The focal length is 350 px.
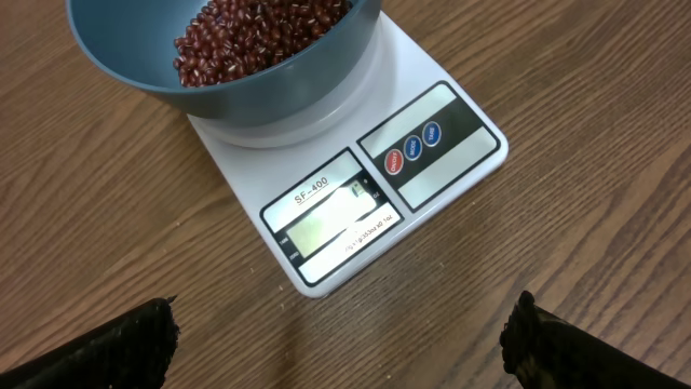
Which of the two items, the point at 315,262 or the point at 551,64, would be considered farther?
the point at 551,64

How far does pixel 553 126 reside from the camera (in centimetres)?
22.1

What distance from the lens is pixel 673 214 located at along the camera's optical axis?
0.640 feet

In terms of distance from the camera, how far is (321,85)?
0.176m

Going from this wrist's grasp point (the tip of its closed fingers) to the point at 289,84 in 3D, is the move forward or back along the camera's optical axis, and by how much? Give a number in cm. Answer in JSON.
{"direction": "forward", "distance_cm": 6.0}

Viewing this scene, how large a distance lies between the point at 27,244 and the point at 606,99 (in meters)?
0.410

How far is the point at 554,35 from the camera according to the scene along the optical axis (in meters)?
0.240

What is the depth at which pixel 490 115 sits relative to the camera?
0.752 ft

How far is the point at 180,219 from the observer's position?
0.239m

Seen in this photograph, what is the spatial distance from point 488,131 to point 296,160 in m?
0.117

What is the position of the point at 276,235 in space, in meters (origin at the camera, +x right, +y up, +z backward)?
(-0.041, -0.023, -0.205)

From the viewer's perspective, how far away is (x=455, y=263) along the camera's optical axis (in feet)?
0.672

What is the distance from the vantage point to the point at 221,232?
9.13 inches

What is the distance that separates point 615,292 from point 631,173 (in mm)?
71

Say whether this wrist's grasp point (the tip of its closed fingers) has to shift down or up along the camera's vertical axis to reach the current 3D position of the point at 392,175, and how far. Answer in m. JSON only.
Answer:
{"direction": "up", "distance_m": 0.046}

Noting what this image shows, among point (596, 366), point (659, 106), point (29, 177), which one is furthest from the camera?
point (29, 177)

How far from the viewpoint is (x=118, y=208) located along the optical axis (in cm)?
25.0

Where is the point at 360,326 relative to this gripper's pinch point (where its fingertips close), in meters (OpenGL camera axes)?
(0.008, -0.042, -0.106)

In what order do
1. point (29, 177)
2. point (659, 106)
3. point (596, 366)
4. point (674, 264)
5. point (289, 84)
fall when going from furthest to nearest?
point (29, 177) → point (659, 106) → point (674, 264) → point (289, 84) → point (596, 366)

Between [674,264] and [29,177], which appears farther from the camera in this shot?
[29,177]

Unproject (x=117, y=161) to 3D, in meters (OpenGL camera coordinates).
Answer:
(-0.174, 0.026, -0.263)

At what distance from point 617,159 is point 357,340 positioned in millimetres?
188

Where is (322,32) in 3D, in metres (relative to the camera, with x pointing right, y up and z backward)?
(-0.015, 0.097, -0.209)

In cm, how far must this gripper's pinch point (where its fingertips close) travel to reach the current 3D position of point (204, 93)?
10.7

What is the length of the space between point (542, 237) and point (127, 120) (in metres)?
0.306

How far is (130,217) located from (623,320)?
0.310m

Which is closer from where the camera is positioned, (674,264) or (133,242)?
(674,264)
